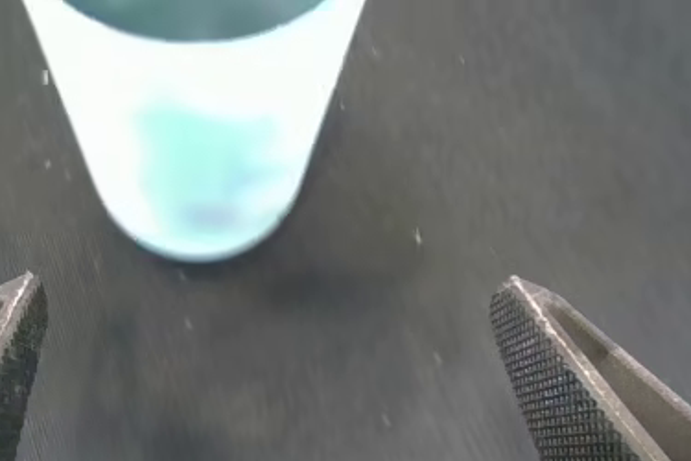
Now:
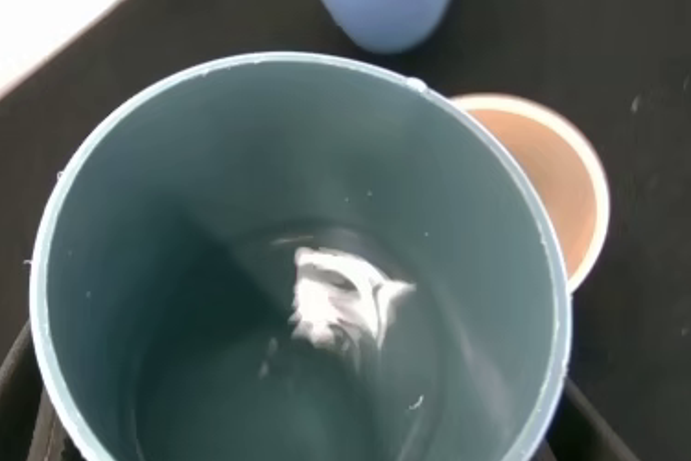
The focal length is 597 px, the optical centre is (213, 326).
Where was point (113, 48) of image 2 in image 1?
out of view
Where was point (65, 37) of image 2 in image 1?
out of view
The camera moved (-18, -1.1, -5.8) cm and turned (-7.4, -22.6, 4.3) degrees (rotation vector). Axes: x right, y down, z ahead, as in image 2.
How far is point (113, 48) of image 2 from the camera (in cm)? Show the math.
In image 1: out of view, so can't triangulate
Depth by eye ≈ 39.5 cm
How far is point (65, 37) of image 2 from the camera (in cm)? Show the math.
In image 1: out of view, so can't triangulate
Depth by eye ≈ 42.0 cm
